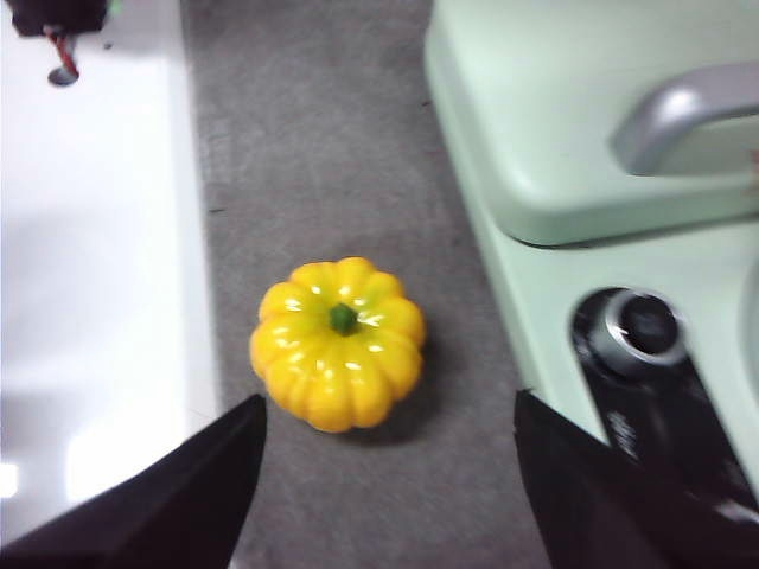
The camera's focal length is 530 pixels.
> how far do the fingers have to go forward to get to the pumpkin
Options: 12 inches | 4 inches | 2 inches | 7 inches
4 inches
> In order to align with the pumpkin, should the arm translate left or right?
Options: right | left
left
